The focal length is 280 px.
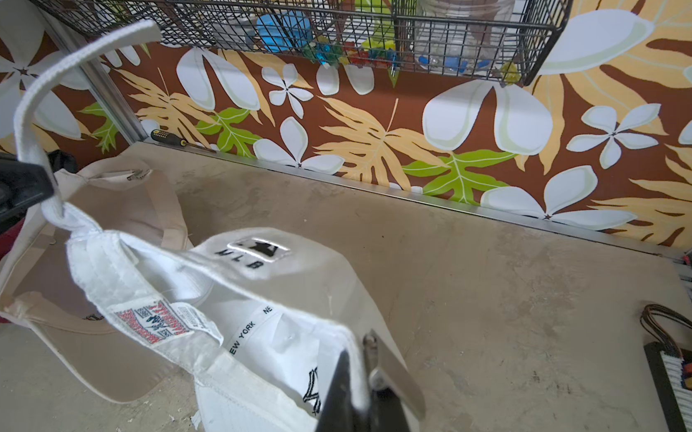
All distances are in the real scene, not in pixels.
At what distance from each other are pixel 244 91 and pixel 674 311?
740 millimetres

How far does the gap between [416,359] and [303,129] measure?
424 millimetres

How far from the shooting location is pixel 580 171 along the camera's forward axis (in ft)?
1.351

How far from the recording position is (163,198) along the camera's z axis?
0.422 m

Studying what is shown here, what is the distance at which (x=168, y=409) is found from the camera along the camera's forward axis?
35.2 cm

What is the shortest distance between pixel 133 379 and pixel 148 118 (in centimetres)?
61.7

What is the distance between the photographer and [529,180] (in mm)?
453

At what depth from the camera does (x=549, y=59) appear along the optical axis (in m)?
0.328

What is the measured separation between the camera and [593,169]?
402 mm

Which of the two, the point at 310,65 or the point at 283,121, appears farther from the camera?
the point at 283,121

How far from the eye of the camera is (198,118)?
64.7cm

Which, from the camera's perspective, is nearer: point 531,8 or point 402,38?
point 402,38

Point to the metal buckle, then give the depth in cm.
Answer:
(390, 375), 7.9 cm

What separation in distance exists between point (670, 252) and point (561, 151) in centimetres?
25.4

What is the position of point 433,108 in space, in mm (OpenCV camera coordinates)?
(137, -157, 426)

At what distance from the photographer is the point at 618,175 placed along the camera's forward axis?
394 mm

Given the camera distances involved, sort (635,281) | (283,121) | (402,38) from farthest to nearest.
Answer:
1. (283,121)
2. (635,281)
3. (402,38)

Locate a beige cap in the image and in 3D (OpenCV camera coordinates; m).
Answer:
(90, 347), at (-0.260, 0.124, 0.299)

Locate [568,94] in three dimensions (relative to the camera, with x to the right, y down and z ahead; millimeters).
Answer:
(290, -148, 347)
